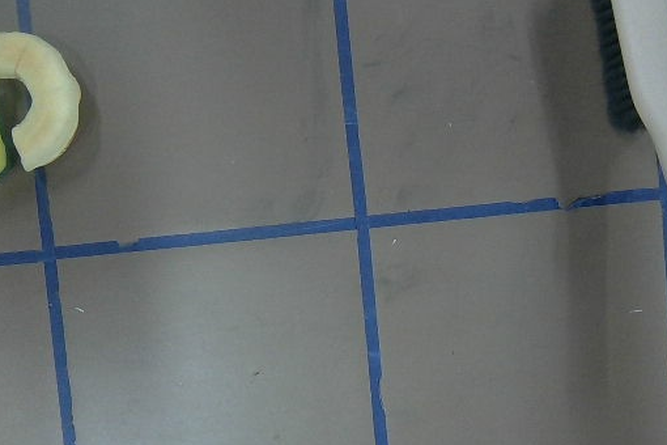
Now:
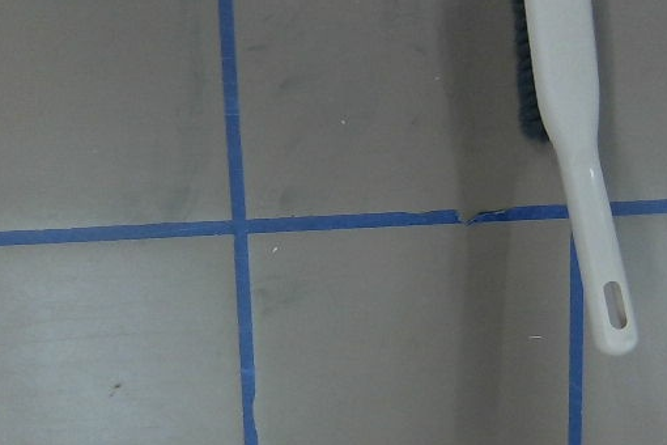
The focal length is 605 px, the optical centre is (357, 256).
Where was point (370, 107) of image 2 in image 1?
[474, 110]
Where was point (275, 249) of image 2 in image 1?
[394, 241]
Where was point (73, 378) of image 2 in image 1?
[216, 368]
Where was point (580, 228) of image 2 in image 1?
out of view
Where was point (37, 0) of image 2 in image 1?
[181, 36]
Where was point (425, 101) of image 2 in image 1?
[522, 102]
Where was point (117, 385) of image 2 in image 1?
[255, 373]
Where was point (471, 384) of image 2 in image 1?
[579, 358]
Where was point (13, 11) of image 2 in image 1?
[161, 46]
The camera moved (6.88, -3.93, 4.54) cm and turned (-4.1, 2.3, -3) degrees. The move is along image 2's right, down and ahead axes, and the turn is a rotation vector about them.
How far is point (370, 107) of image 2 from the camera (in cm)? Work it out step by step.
Match in image 1: (474, 110)
Lens distortion: small
With the camera's turn undone = (474, 110) rotated by (4.1, -2.3, 3) degrees = (460, 70)
Disparity in x = 460 - 370 = 90 px
Pixels from centre = 460 - 357 = 103 px
Depth = (focal length * move right - pixels from centre * move ahead) / disparity = (605 * 6.88 - 103 * 4.54) / 90 = (4162.4 - 467.62) / 90 = 3694.78 / 90 = 41.1 cm
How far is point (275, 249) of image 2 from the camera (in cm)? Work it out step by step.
Match in image 1: (394, 241)
Lens distortion: small
With the camera's turn undone = (394, 241) rotated by (4.1, -2.3, 3) degrees = (372, 199)
Disparity in x = 372 - 275 = 97 px
Pixels from centre = 372 - 357 = 15 px
Depth = (focal length * move right - pixels from centre * move ahead) / disparity = (605 * 6.88 - 15 * 4.54) / 97 = (4162.4 - 68.1) / 97 = 4094.3 / 97 = 42.2 cm
